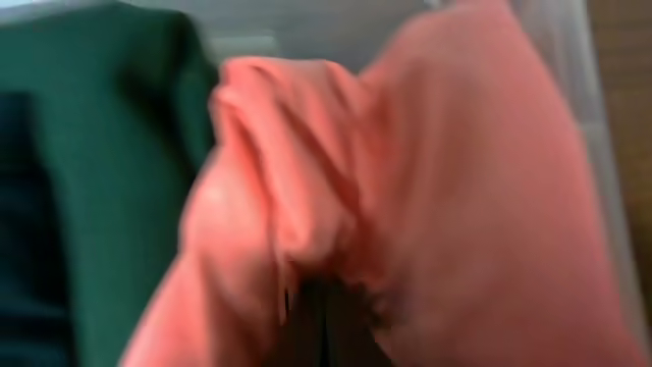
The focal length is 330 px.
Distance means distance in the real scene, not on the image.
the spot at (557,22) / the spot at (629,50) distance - 4.9 centimeters
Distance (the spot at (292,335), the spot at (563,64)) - 26.4 centimeters
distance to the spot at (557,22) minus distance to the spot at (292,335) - 17.6 centimeters
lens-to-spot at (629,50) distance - 22.6 centimeters
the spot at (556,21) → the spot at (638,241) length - 15.9 centimeters
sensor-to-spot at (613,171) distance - 20.0 centimeters
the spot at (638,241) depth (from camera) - 18.7 centimeters
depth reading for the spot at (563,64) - 22.7 centimeters
